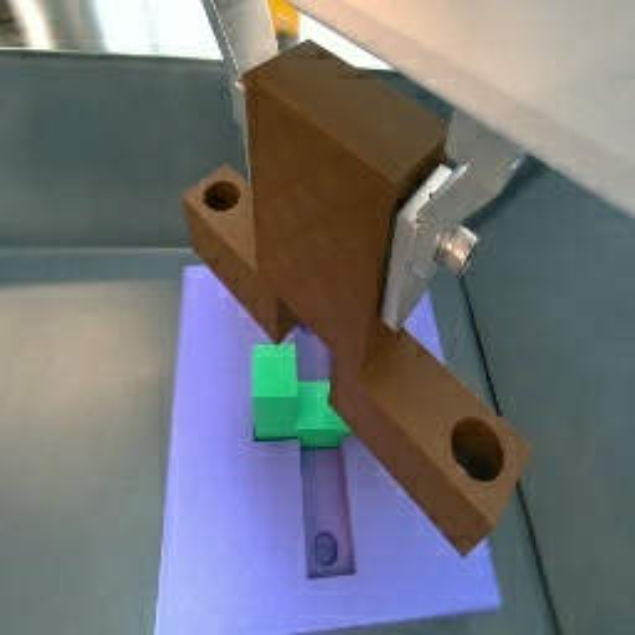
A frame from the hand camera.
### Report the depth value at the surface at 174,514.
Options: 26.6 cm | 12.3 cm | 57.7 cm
26.6 cm

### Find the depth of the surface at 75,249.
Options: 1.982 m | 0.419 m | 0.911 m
0.419 m

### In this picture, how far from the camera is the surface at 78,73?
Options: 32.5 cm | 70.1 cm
32.5 cm

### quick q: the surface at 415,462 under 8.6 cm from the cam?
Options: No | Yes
No

